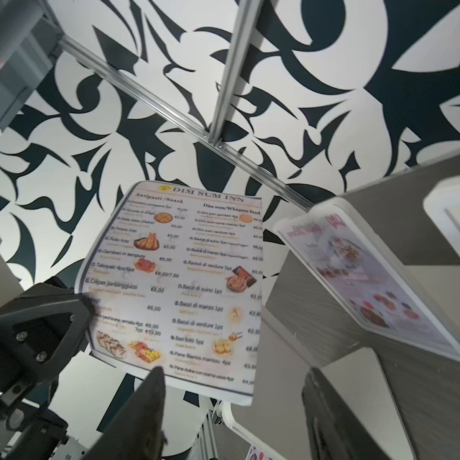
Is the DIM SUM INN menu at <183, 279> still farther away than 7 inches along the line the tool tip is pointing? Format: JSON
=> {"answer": false}
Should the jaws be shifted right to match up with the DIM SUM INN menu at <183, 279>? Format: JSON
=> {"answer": false}
